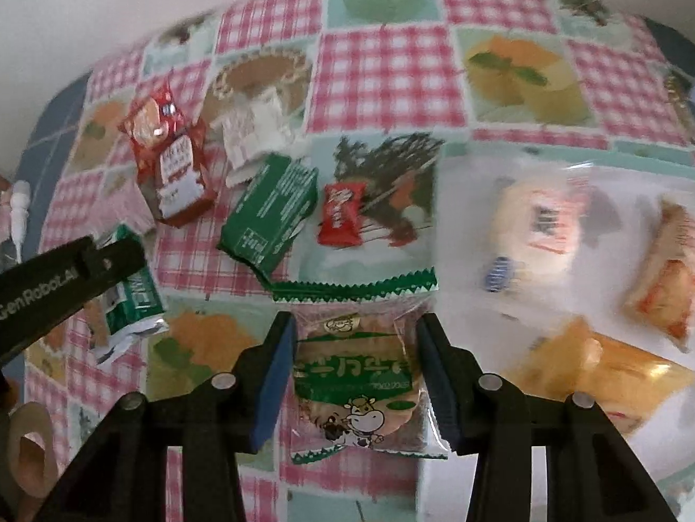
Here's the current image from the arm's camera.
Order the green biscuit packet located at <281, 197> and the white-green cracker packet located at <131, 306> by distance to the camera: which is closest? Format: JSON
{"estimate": "white-green cracker packet"}
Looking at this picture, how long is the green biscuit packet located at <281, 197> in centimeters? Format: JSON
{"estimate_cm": 7.2}
